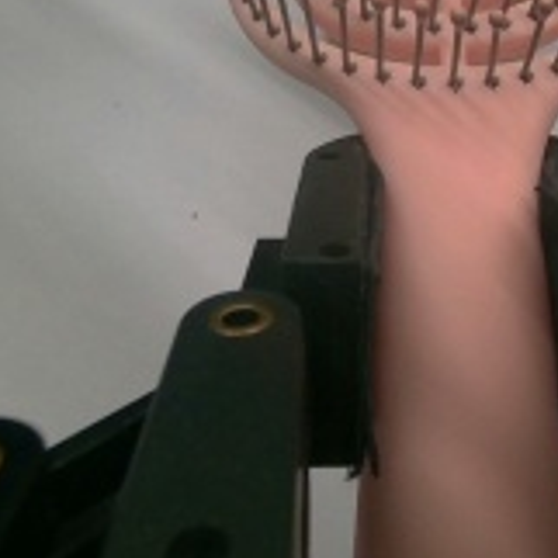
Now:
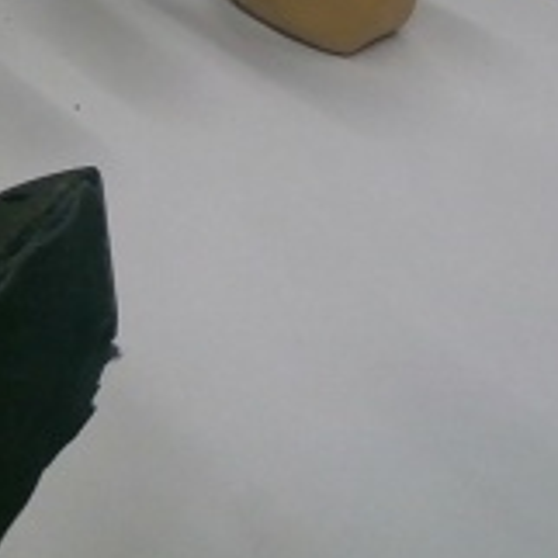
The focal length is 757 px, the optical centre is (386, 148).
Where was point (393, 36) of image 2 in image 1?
hidden
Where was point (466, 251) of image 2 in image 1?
out of view
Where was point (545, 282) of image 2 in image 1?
out of view
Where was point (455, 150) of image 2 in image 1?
out of view
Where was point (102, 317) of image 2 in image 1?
on the gripper
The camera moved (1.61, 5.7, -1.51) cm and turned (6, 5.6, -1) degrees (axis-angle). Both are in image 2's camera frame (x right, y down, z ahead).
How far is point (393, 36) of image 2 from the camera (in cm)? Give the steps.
In image 1: hidden, so can't triangulate
Estimated depth ≈ 33.7 cm
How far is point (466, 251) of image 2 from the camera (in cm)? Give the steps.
In image 1: out of view, so can't triangulate
Estimated depth ≈ 22.8 cm
